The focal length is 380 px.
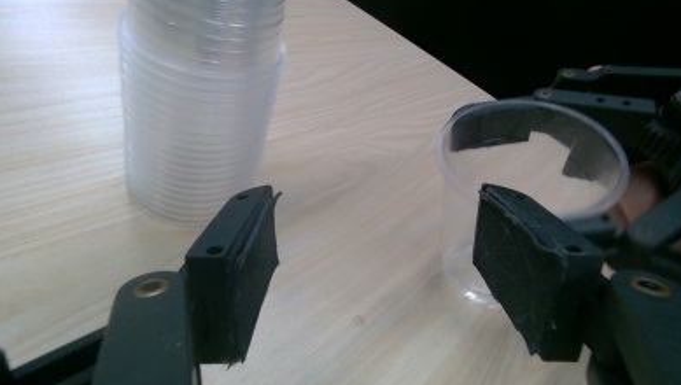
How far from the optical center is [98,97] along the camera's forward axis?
10.10 inches

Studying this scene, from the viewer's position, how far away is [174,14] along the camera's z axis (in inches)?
5.41

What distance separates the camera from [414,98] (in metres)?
0.420

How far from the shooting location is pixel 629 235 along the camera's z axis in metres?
0.129

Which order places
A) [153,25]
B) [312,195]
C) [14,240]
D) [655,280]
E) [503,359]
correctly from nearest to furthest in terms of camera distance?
[655,280] < [153,25] < [14,240] < [503,359] < [312,195]

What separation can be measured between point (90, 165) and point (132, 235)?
5.7cm

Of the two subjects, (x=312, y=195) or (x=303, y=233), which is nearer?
(x=303, y=233)

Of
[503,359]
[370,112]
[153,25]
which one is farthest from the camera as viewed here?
[370,112]

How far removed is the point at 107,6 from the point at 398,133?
0.294 m

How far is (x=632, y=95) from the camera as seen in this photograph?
180 mm

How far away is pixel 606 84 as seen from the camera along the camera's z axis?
0.598 ft

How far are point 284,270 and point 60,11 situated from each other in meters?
0.303

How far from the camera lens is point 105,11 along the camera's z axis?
13.37 inches

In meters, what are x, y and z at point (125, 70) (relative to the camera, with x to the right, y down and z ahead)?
(-0.092, -0.052, 0.160)

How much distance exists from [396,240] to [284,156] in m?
0.100

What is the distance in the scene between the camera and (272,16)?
0.156 m

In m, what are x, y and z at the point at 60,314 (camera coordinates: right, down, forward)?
(-0.116, 0.051, 0.157)

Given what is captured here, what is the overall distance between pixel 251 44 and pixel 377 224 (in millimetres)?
145

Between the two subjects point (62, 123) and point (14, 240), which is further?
point (62, 123)

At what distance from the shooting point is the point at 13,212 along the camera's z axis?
0.181 m

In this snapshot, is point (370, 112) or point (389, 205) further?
point (370, 112)

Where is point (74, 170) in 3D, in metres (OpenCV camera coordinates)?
(-0.147, -0.012, 0.209)

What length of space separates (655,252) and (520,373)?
11.6cm
